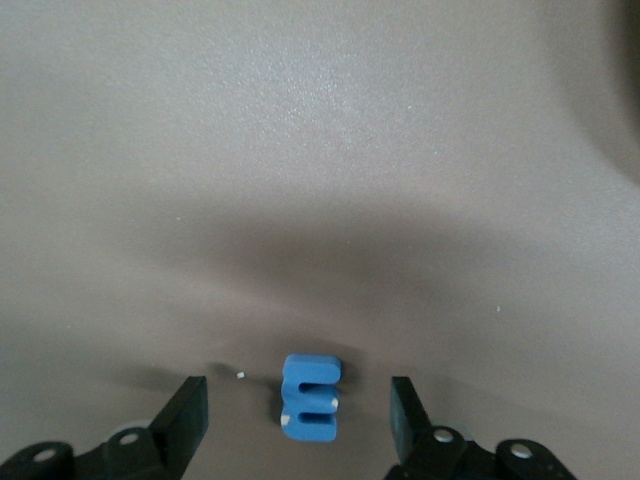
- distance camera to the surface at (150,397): 0.17 m.
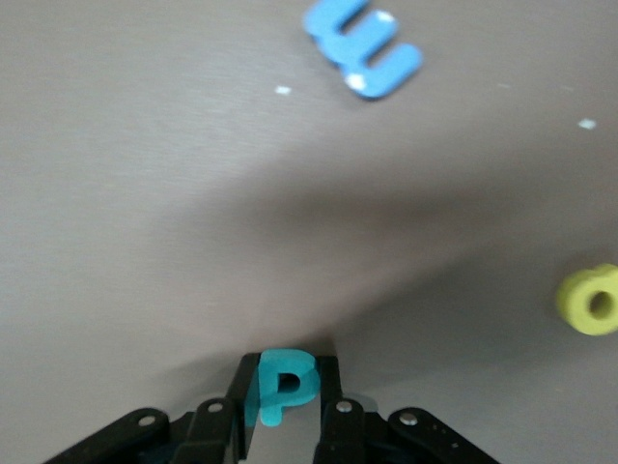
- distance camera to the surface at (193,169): 0.14 m.
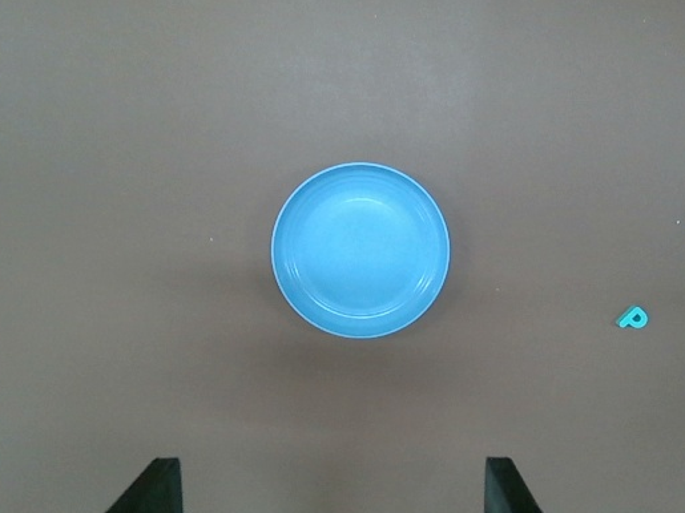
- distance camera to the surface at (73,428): 0.65 m.
